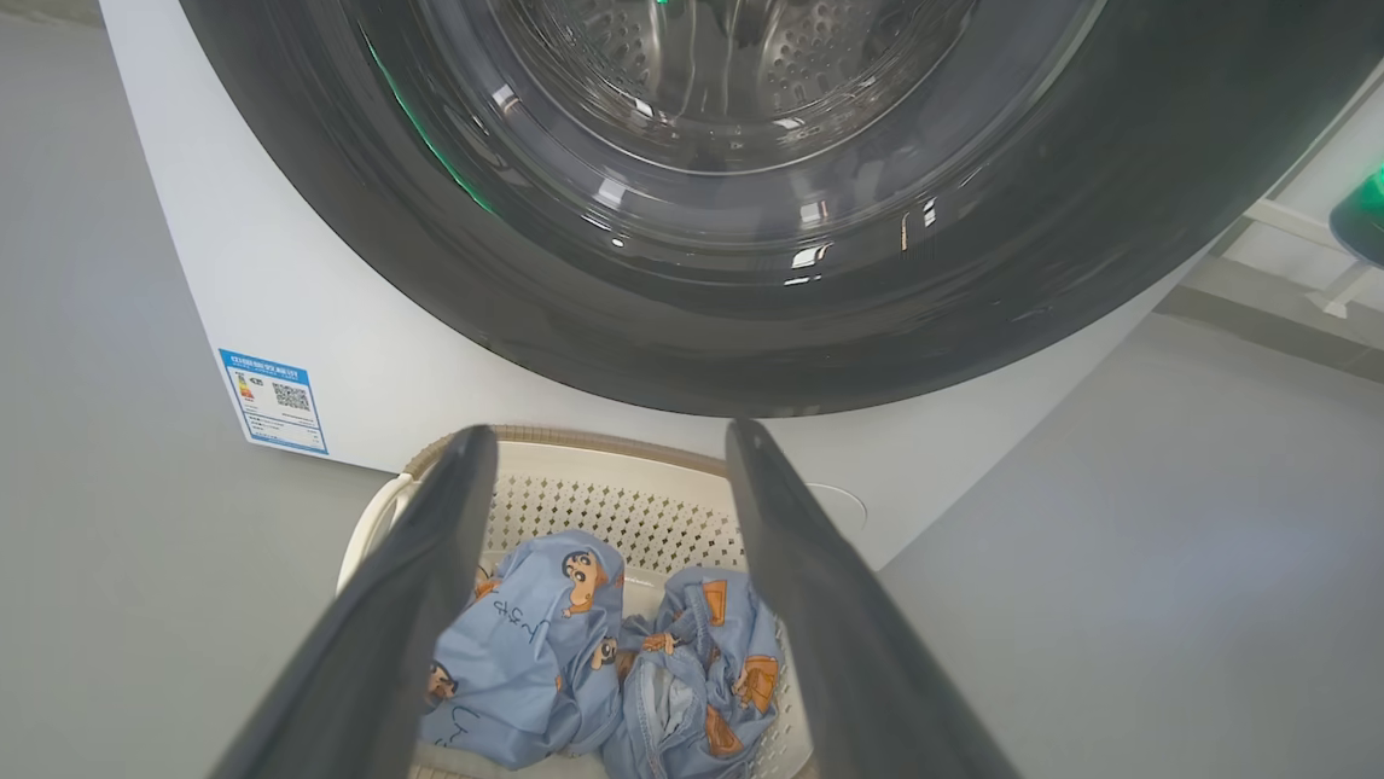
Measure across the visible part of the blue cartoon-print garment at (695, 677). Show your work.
Real size ≈ 9.4 cm
Edges: (631, 672), (776, 684)
Size in pixels = √((776 − 631)² + (684 − 672)²) = 145 px
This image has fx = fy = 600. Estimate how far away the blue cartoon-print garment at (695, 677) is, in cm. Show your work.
Depth = focal length × real size ÷ size in pixels = 600 × 9.4 ÷ 145 = 38.9 cm
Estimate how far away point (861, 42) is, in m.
0.296
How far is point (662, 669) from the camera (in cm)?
39.8
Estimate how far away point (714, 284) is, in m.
0.334
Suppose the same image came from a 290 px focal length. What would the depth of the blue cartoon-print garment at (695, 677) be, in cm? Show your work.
Depth = focal length × real size ÷ size in pixels = 290 × 9.4 ÷ 145 = 18.8 cm
